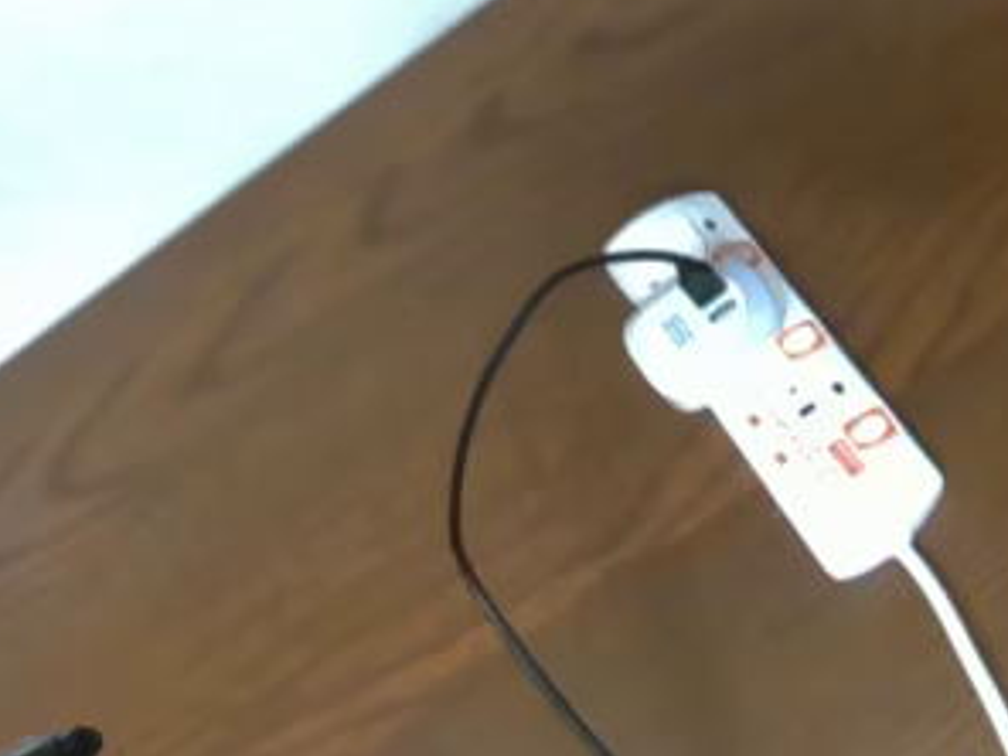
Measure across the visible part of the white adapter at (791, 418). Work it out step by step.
Physical size ≈ 20.8 cm
Opposite edges: (629, 222), (900, 550)
Apparent size = sqrt((900 - 629)^2 + (550 - 222)^2) = 425 px
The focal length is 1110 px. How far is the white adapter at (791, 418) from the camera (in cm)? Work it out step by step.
Depth = focal length * physical size / apparent size = 1110 * 20.8 / 425 = 54.3 cm
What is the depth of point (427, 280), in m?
0.63
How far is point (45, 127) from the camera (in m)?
0.60
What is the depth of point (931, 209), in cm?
54.5
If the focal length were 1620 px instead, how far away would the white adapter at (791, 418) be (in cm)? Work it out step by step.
Depth = focal length * physical size / apparent size = 1620 * 20.8 / 425 = 79.3 cm
